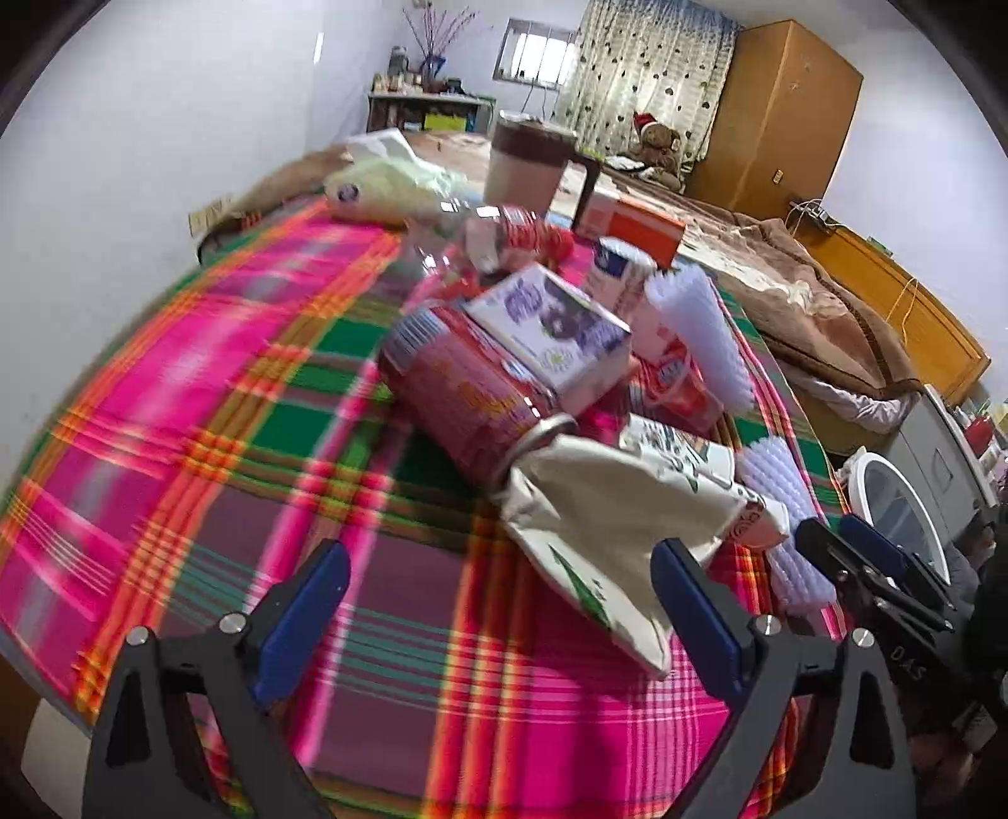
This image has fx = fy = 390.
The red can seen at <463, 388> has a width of 1.8 inches.
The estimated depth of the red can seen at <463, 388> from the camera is 5.7 inches.
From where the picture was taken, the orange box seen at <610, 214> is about 15.3 inches away.
